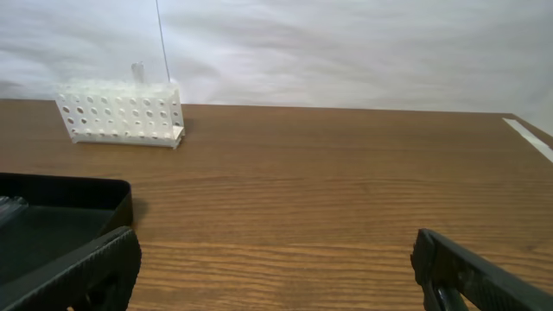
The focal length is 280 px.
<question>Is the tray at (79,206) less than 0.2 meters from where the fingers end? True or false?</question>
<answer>False.</answer>
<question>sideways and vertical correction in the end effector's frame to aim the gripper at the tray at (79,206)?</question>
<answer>Left 0.241 meters; down 0.140 meters.</answer>
